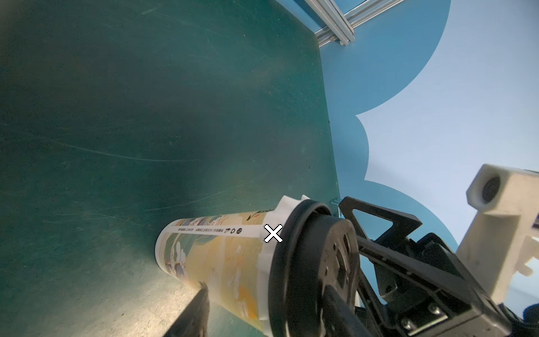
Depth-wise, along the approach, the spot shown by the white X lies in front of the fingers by 1.6 centimetres.
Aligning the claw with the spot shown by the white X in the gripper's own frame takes 0.3 centimetres right and 1.7 centimetres up.
